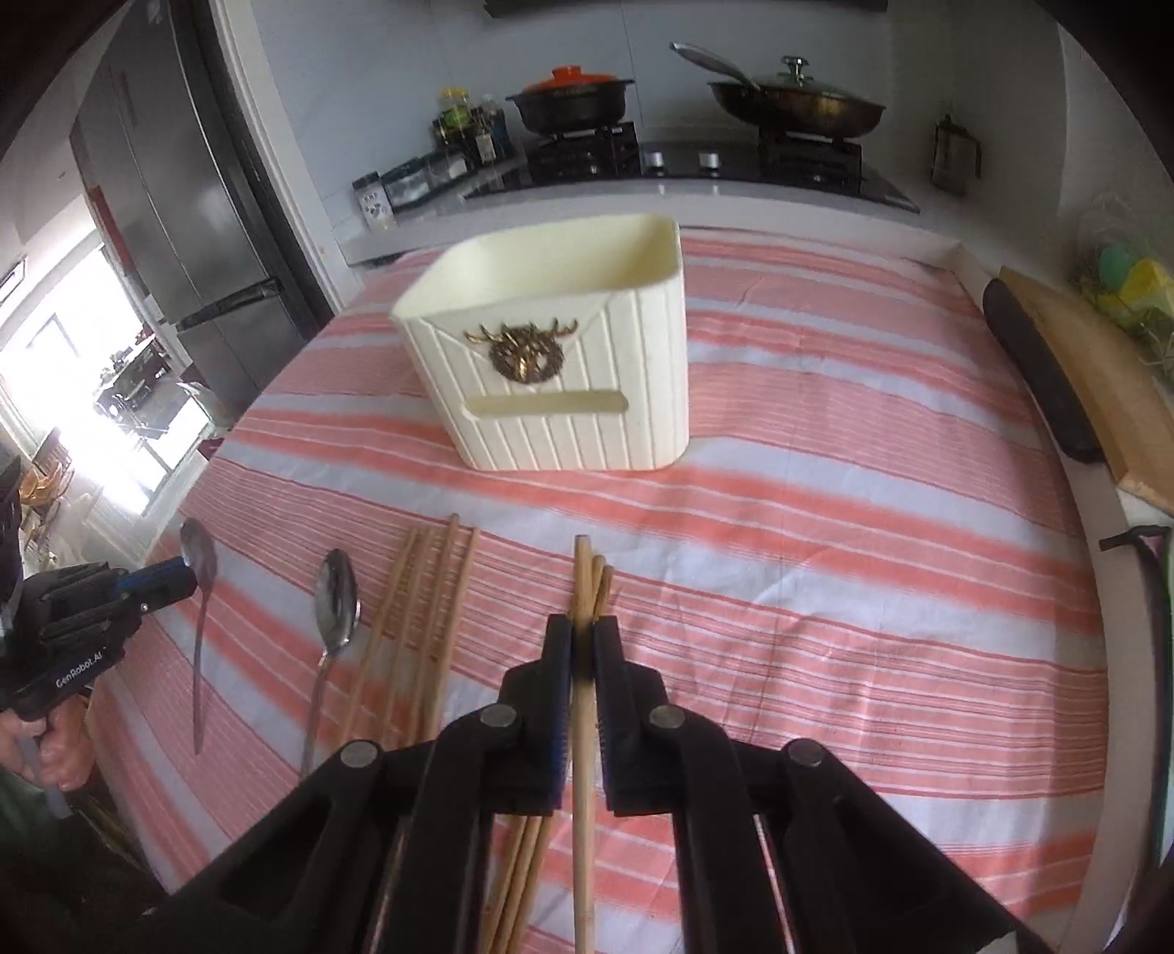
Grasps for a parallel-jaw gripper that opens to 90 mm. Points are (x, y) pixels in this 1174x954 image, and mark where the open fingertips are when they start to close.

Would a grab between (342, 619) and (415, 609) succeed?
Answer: No

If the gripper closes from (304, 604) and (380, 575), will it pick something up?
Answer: Yes

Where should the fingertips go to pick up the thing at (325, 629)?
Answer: [[309, 609], [373, 590]]

